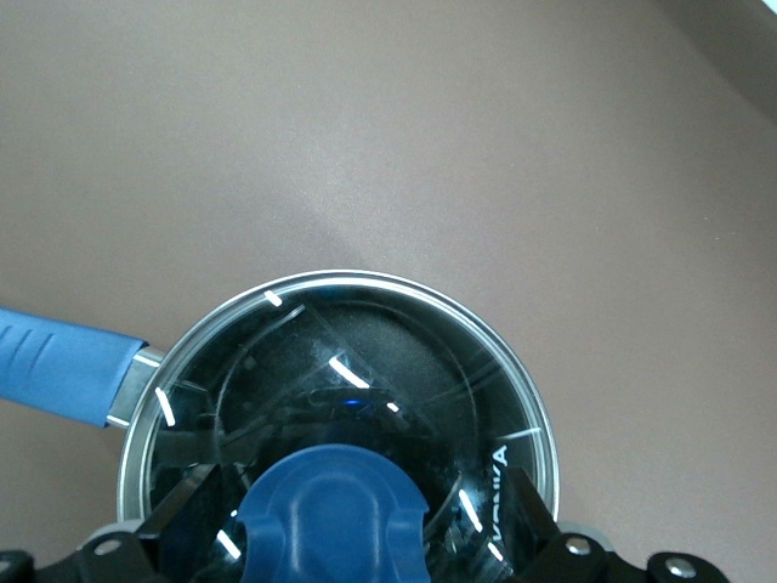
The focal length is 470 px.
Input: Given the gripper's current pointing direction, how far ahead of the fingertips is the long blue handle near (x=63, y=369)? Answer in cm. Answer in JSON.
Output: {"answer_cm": 2.1}
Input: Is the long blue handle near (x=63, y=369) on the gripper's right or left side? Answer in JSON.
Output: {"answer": "left"}
